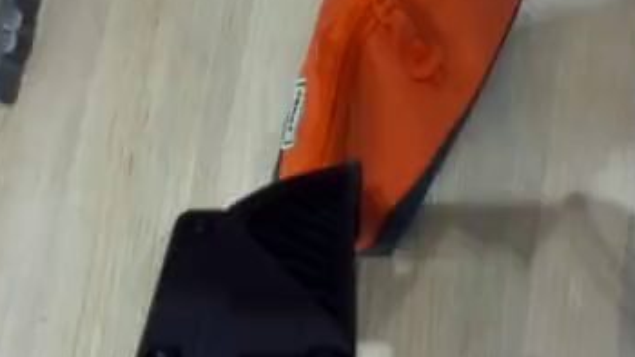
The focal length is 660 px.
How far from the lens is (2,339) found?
16.00 inches

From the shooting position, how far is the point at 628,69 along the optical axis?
0.354 m

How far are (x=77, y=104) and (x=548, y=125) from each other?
0.283 meters

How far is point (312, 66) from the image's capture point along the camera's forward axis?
0.303 m

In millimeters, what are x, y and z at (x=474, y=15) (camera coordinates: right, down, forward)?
(77, -80, 317)

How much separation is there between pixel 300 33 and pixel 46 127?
16.8cm

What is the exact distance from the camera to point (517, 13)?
370 millimetres

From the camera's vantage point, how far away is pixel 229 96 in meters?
0.397

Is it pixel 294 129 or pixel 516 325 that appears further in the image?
pixel 516 325

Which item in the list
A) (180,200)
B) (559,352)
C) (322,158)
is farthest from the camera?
(180,200)

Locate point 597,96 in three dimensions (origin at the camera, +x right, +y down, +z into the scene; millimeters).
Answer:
(156, -45, 356)

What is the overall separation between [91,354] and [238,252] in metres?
0.299

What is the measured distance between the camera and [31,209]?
16.27 inches

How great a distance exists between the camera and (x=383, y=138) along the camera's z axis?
322 mm

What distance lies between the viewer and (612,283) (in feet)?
1.125

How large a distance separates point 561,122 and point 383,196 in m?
0.113

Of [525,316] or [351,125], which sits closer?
[351,125]

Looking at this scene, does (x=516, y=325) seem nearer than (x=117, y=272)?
Yes

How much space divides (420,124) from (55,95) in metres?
0.234

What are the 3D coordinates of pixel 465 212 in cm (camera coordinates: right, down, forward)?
(8.2, 1.9, 36.2)

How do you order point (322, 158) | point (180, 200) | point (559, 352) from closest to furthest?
point (322, 158)
point (559, 352)
point (180, 200)

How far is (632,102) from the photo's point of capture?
1.155 feet

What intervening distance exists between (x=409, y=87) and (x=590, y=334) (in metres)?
0.162
